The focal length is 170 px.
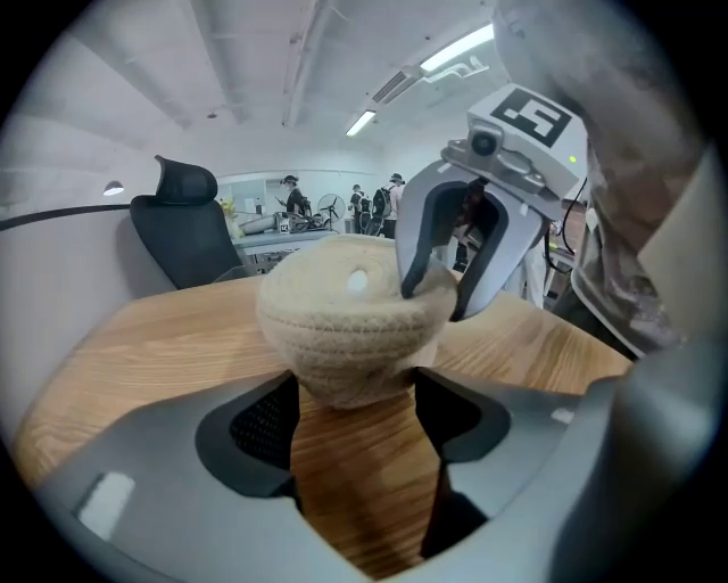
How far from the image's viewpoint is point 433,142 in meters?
3.101

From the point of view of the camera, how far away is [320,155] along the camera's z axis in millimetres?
4185

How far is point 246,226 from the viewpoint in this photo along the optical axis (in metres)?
1.249

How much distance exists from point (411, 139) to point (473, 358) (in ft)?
18.163

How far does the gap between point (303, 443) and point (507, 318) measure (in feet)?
0.911

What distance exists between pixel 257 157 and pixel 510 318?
5827 mm

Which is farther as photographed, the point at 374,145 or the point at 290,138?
the point at 374,145

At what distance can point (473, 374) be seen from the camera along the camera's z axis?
0.126m

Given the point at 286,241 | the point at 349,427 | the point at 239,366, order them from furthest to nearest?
the point at 286,241, the point at 239,366, the point at 349,427

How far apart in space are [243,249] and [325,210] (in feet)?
14.364

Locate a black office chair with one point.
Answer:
[188, 228]

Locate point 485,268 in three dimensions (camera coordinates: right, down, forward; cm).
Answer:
(7.7, -1.3, 9.2)

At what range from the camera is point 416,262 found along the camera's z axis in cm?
10.5

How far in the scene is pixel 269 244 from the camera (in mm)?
920

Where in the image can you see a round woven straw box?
[341,325]

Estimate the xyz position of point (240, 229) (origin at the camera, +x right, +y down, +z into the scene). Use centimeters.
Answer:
(-98.3, -49.0, 120.6)

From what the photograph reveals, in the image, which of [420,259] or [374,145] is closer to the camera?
[420,259]

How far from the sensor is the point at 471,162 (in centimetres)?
10.5

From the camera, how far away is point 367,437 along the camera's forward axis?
8.5 centimetres
